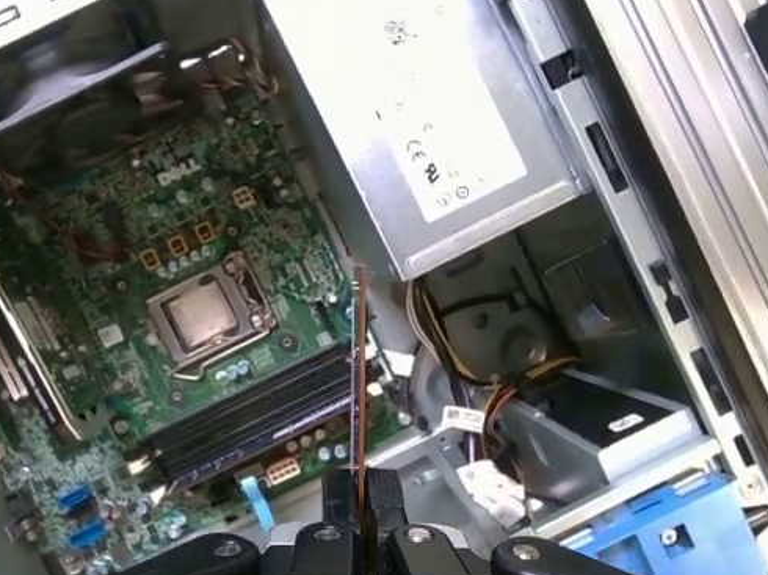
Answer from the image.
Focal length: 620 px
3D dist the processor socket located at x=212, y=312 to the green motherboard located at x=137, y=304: 47 millimetres.
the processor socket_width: 67 millimetres.
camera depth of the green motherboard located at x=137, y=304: 377 millimetres.
